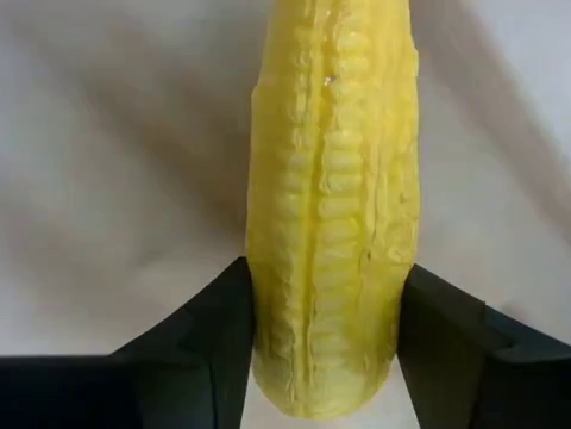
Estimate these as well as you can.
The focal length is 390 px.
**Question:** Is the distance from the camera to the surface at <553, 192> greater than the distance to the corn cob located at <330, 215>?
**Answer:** yep

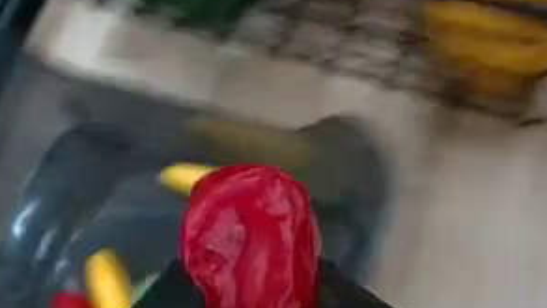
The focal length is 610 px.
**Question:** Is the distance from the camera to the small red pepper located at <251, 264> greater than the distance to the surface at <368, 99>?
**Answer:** nope

